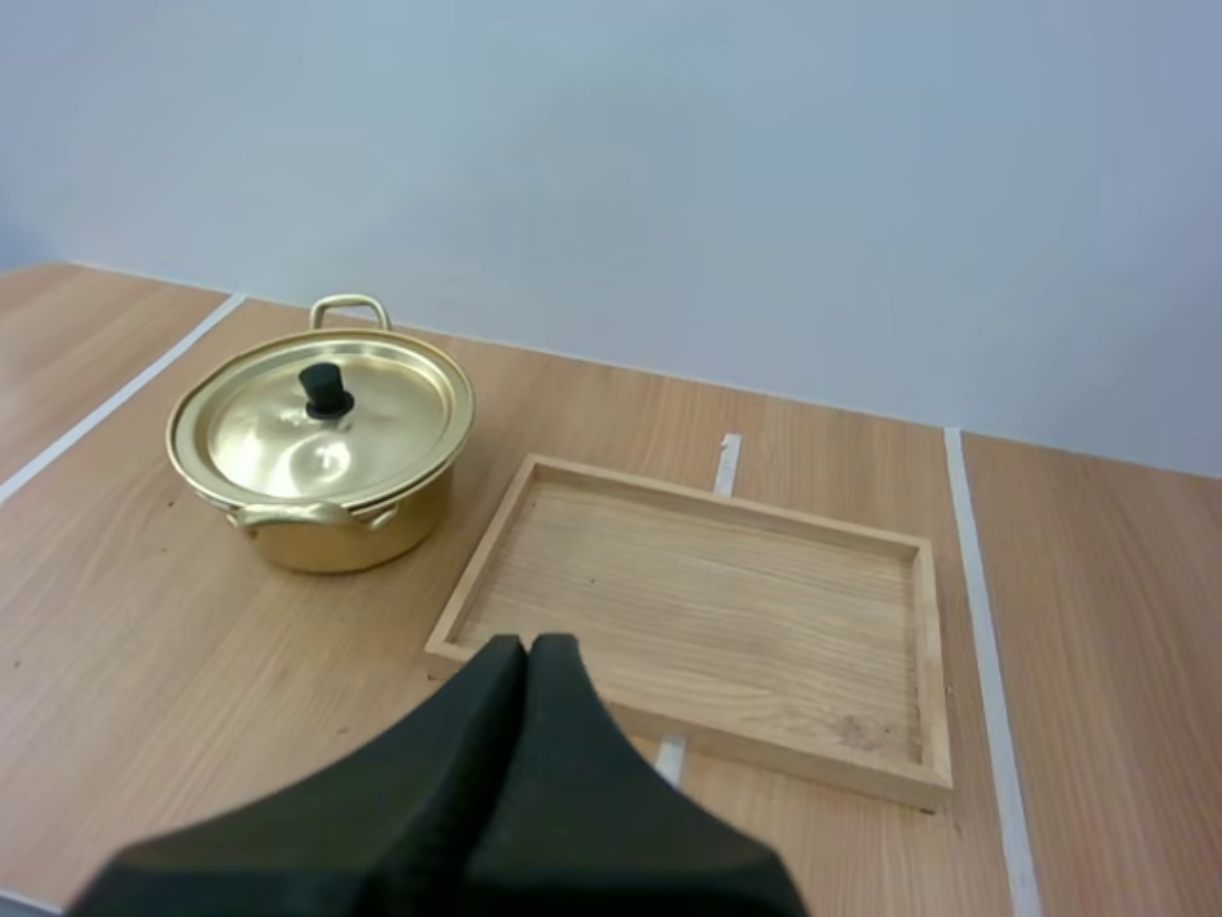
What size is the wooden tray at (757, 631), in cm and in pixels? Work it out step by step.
True size: about 26.1 cm
Edges: (472, 556), (943, 679)
Apparent size = sqrt((943 - 472)^2 + (679 - 556)^2) = 487 px
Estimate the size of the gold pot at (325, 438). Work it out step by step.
True size: about 16.4 cm
Edges: (251, 352), (430, 532)
Apparent size = sqrt((430 - 251)^2 + (532 - 352)^2) = 254 px
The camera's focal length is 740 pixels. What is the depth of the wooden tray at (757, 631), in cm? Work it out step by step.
Distance = focal length * true size / apparent size = 740 * 26.1 / 487 = 39.7 cm
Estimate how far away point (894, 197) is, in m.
0.47
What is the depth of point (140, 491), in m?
0.48
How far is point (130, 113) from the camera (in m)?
0.56
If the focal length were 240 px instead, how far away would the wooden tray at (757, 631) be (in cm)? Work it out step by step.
Distance = focal length * true size / apparent size = 240 * 26.1 / 487 = 12.9 cm
